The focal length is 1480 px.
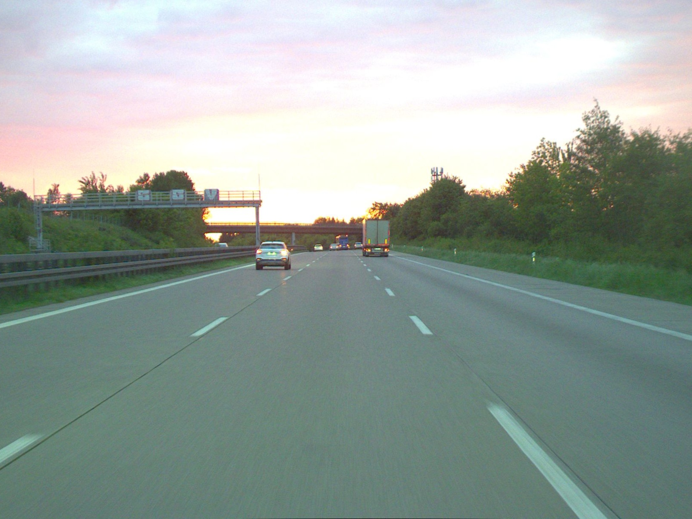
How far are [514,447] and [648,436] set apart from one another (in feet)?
4.70

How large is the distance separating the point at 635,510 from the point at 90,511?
309cm

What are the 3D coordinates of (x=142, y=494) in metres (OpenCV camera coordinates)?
(-1.22, 1.40, 8.88)

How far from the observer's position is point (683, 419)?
13.0 metres

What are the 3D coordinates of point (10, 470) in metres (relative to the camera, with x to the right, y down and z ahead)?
(-2.22, 1.39, 9.83)

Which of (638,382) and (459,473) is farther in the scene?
(638,382)

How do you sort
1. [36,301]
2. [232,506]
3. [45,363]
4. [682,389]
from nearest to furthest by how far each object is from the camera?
[232,506] < [682,389] < [45,363] < [36,301]

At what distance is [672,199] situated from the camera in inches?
2844

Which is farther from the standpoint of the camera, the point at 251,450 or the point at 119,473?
the point at 251,450

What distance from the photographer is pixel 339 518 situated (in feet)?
26.8

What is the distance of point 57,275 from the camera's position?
3748cm

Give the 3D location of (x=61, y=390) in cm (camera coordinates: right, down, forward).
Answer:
(-288, 132, 1506)

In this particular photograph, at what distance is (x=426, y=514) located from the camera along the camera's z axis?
27.0ft

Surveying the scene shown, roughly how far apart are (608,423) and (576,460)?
2091 millimetres

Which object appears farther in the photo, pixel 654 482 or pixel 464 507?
pixel 654 482

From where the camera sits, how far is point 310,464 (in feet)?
33.4

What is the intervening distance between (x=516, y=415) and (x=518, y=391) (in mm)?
2221

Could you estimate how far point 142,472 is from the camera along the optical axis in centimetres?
976

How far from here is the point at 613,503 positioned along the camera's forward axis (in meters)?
8.76

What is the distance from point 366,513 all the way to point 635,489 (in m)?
1.87

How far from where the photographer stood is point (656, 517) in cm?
826

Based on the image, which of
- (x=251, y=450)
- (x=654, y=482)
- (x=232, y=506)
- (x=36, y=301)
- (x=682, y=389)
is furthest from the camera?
(x=36, y=301)

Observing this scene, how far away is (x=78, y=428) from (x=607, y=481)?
4603mm
